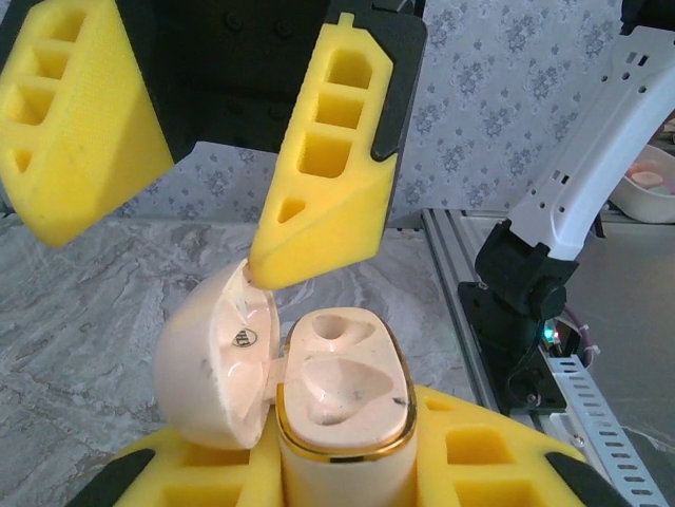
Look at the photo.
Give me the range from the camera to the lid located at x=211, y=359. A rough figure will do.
5 centimeters or so.
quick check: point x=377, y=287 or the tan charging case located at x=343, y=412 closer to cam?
The tan charging case located at x=343, y=412, it seems.
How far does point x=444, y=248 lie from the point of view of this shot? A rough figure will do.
66 centimeters from the camera.
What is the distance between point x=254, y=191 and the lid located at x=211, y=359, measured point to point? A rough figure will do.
Around 71 centimeters, point to point.
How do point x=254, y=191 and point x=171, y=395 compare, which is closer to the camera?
Pretty sure it's point x=171, y=395.
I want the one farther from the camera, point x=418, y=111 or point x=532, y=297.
Point x=418, y=111 is the farther one.
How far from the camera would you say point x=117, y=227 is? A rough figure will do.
It's about 65 centimeters away.
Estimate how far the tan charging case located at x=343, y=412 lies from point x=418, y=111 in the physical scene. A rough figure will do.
Around 65 centimeters.
